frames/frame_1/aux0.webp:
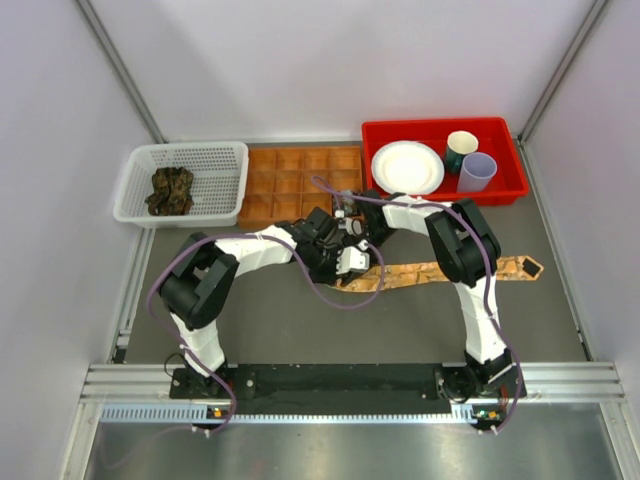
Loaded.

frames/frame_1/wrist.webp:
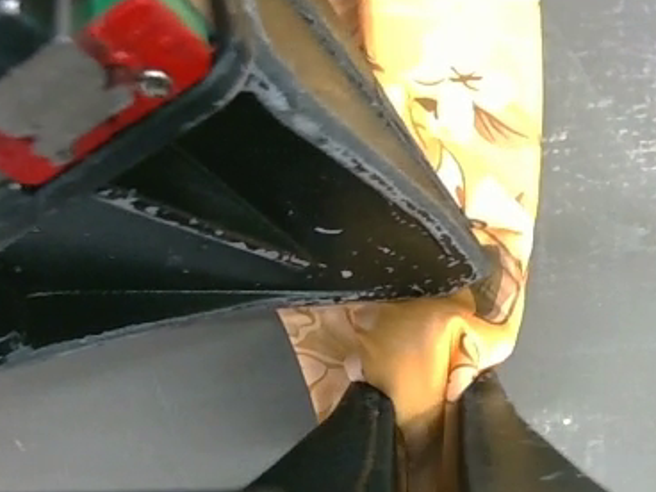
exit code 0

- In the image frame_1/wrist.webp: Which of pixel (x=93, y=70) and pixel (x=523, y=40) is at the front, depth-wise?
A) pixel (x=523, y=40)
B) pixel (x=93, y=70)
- B
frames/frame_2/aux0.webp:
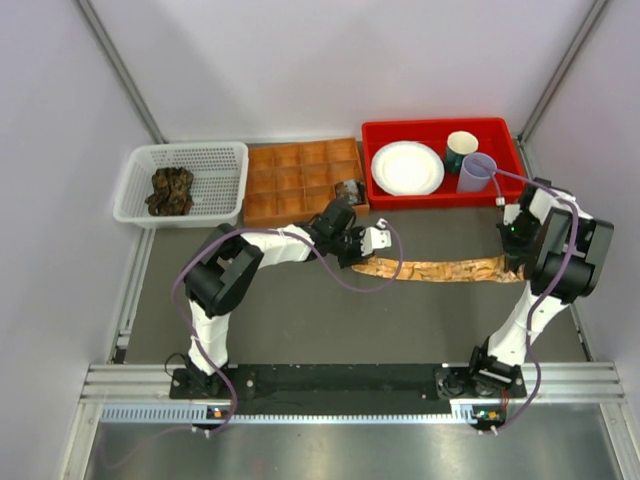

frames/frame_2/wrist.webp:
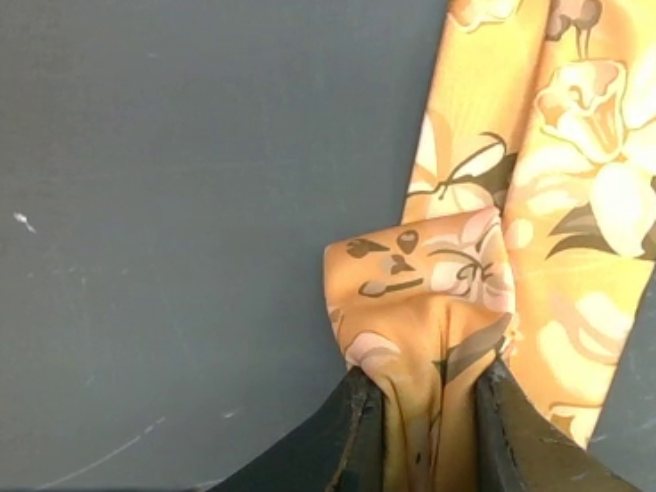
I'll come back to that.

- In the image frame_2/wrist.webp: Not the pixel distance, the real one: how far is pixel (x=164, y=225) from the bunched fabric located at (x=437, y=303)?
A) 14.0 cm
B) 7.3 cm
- B
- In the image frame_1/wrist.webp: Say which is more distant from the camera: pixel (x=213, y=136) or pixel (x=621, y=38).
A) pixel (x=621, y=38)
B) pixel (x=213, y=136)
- A
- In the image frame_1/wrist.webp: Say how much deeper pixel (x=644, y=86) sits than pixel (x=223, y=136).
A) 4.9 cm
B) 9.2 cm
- A
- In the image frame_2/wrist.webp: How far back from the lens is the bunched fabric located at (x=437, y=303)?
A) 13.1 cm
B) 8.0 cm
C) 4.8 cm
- A
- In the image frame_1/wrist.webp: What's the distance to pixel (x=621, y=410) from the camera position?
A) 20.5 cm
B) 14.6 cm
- B
